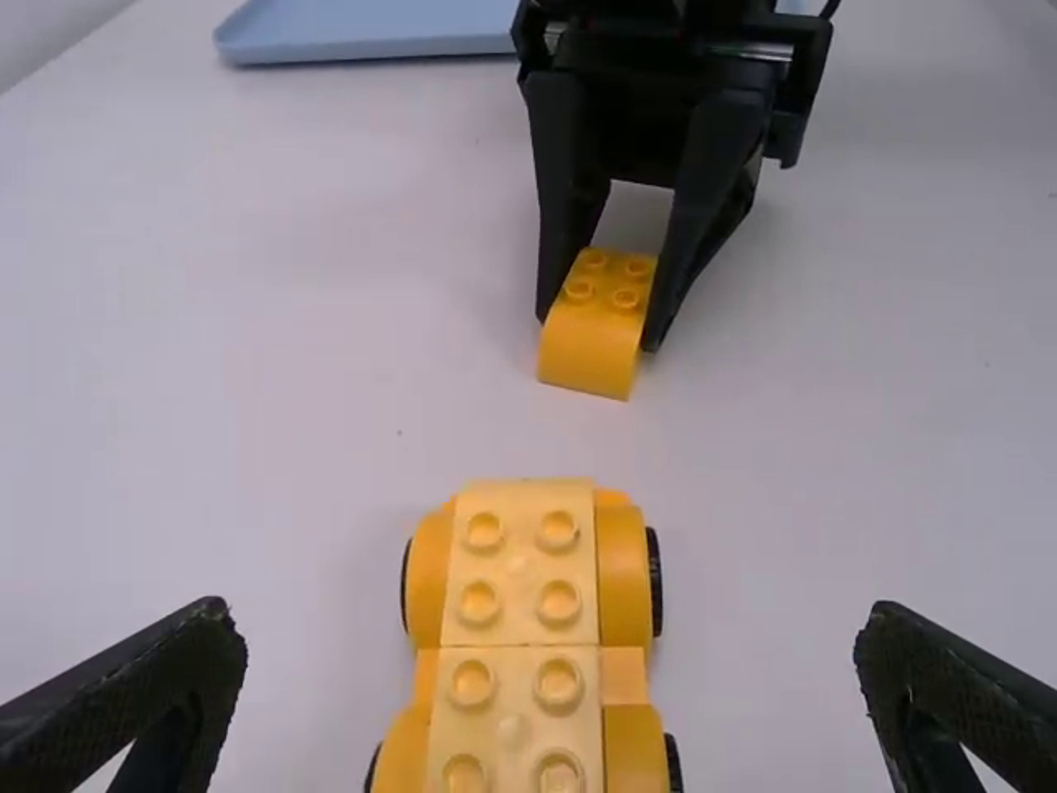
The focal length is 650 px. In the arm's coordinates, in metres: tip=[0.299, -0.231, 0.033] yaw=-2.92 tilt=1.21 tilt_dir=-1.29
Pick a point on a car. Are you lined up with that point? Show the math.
Car: pixel (519, 572)
Going straight down, the gripper lands at: (571, 708)
Offset right in the picture ≈ -0.009 m
Offset up in the picture ≈ 0.028 m
Picture right, in the arm's axes = (cos(yaw), sin(yaw)) = (cos(-2.92), sin(-2.92)) = (-0.976, -0.220)
Picture up, in the arm's axes = (-sin(yaw), cos(yaw)) = (0.220, -0.976)
Move = offset right * picture right + offset up * picture up = -0.009 * (-0.976, -0.220) + 0.028 * (0.220, -0.976) = (0.015, -0.025) m
Target = tip + move = (0.299, -0.231) + (0.015, -0.025) = (0.314, -0.256) m
Length of the move = sqrt(0.015^2 + (-0.025)^2) = 0.029 m
Lined up (within 0.02 m)? 0.029 >= 0.02, so no
